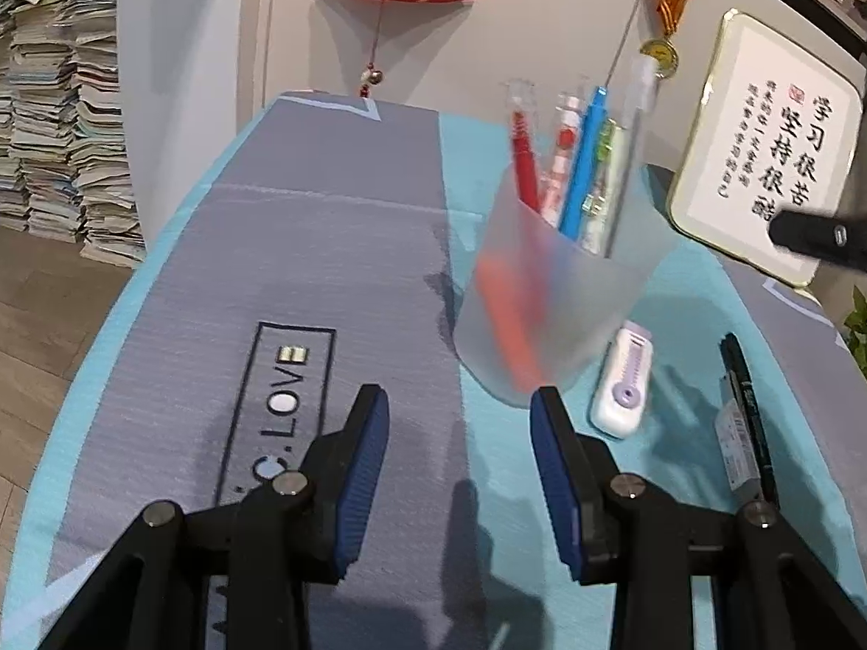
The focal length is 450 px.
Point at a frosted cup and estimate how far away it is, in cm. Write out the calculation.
Pixel: (542, 306)
Edge pixels: (478, 251), (631, 307)
Size in the image = sqrt((631 - 478)**2 + (307 - 251)**2) = 163 px
Real size ~ 6.8 cm
Distance = focal length * real size / size in the image = 450 * 6.8 / 163 = 18.8 cm
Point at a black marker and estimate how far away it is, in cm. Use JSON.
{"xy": [730, 350], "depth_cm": 27.3}
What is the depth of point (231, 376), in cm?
18.0
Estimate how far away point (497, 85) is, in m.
0.631
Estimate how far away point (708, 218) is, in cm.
38.1
